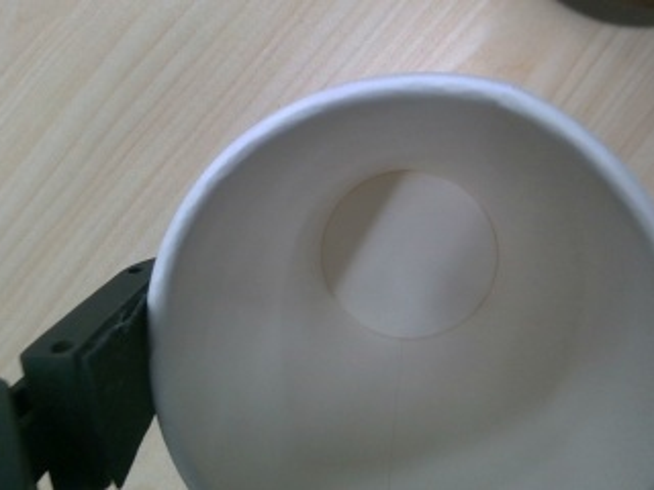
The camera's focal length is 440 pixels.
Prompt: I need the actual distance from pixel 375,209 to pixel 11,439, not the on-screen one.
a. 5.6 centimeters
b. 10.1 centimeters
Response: b

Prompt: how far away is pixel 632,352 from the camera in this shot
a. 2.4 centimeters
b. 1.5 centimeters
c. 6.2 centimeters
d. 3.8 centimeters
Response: c

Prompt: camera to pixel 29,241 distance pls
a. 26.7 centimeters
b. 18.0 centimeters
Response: b

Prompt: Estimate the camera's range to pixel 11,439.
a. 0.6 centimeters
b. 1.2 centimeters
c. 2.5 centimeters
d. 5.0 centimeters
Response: d

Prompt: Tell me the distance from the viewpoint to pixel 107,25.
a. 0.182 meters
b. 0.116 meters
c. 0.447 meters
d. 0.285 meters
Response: a

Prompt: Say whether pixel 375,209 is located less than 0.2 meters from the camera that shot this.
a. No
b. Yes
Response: b

